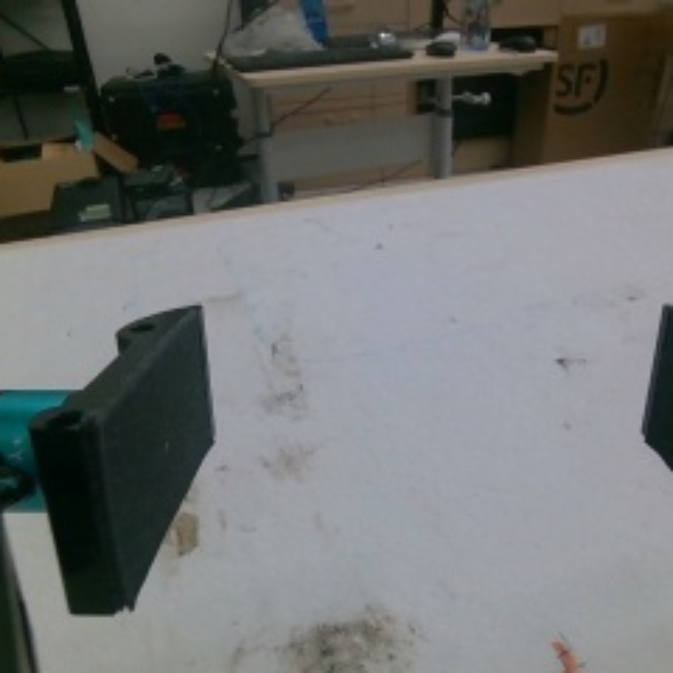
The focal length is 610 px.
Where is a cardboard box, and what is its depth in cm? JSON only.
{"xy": [587, 102], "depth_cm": 242.3}
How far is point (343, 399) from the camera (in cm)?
24.5
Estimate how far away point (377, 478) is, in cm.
20.6
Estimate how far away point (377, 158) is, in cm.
197.3
